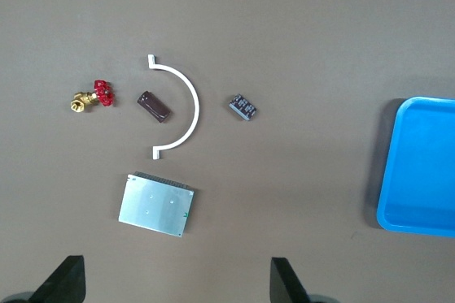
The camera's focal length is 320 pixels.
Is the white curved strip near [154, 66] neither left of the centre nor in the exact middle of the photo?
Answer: No
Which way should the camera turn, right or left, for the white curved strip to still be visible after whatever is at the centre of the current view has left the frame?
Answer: Left
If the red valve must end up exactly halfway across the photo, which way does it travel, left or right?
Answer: Right
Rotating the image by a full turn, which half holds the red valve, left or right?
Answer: Left
